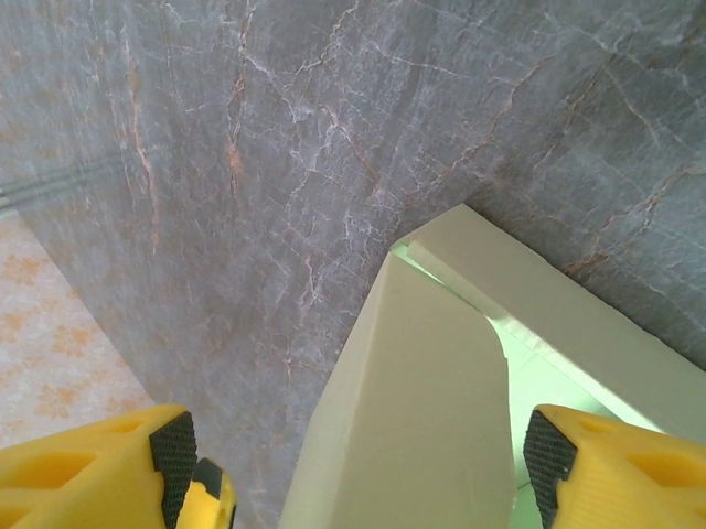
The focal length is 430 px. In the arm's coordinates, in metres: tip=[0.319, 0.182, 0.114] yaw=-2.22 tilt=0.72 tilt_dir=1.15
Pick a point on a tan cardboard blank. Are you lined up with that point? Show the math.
Tan cardboard blank: at (621, 364)
Going straight down, the gripper lands at: (501, 276)
Gap right in the picture ≈ 0.040 m
Gap up in the picture ≈ -0.017 m
Picture right, in the arm's axes = (cos(yaw), sin(yaw)) = (cos(-2.22), sin(-2.22)) = (-0.605, -0.797)
Picture up, in the arm's axes = (-sin(yaw), cos(yaw)) = (0.797, -0.605)
Move = gap right × picture right + gap up × picture up = 0.040 × (-0.605, -0.797) + (-0.017) × (0.797, -0.605) = (-0.038, -0.022) m
Target = tip + move = (0.319, 0.182) + (-0.038, -0.022) = (0.281, 0.160) m
Length of the move = √((-0.038)² + (-0.022)²) = 0.044 m
Lined up (within 0.02 m)? 0.044 ≥ 0.02, so no
